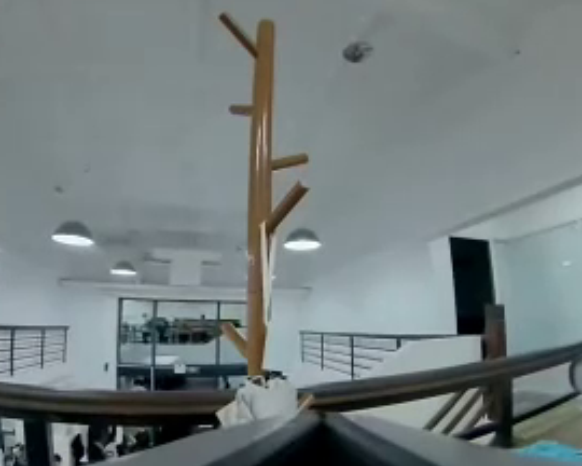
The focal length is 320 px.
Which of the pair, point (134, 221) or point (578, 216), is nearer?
point (578, 216)

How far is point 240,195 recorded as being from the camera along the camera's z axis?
17.251 ft

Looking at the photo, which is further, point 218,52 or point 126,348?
point 126,348

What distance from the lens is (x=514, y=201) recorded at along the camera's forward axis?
274.5cm

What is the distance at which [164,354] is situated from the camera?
6.601 m

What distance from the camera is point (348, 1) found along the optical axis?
92.41 inches

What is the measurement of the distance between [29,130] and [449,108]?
4918 mm

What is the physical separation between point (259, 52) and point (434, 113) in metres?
3.739

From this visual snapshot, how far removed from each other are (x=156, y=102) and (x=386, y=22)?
2.446 m

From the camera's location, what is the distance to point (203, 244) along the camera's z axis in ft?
20.818

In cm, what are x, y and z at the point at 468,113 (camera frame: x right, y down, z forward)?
(193.1, -134.9, 319.4)

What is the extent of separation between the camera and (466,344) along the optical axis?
107.43 inches

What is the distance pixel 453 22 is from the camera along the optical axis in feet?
7.990

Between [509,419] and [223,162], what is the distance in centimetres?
427.8

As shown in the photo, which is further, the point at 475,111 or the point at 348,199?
the point at 348,199

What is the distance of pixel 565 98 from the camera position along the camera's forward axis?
2.147m

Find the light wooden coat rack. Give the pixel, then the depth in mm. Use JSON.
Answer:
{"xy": [261, 199], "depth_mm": 464}

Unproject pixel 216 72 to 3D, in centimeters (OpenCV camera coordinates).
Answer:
(-74.9, -159.9, 306.9)
